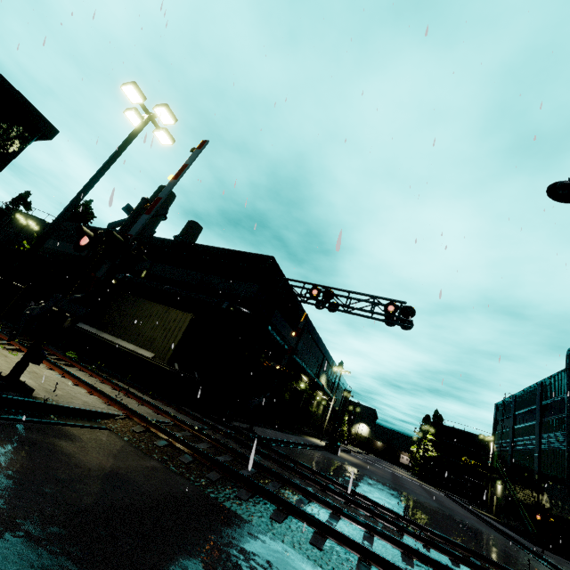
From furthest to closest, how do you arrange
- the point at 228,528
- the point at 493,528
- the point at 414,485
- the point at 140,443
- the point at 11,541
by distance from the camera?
1. the point at 414,485
2. the point at 493,528
3. the point at 140,443
4. the point at 228,528
5. the point at 11,541

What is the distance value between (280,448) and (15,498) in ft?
50.9

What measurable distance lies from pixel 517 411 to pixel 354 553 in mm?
43921

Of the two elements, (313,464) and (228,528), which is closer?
(228,528)

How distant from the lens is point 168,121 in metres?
11.2

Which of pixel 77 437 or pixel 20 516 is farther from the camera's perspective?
pixel 77 437

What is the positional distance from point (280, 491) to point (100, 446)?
14.5 feet

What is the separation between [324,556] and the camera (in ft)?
15.8

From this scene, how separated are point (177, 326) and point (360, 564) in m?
11.9

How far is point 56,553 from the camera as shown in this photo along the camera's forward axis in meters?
2.70

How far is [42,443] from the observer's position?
15.5 ft

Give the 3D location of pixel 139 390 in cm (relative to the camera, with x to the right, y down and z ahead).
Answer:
(-665, 482, 1302)

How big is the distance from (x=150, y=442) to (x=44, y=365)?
19.1ft

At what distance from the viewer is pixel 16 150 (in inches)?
605

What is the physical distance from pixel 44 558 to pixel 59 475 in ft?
5.83

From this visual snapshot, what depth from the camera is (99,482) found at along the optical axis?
4301 millimetres

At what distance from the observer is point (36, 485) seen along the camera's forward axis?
11.7 ft

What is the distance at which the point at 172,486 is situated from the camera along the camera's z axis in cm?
524

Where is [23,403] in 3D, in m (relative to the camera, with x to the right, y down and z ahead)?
(-5.06, 2.29, 5.52)

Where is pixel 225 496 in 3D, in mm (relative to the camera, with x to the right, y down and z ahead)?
(-1160, 4143, 5582)

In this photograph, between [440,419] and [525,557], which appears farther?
[440,419]

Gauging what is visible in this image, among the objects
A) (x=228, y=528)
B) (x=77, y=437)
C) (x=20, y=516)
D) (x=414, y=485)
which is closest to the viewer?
(x=20, y=516)

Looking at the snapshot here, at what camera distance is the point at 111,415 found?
7270 millimetres
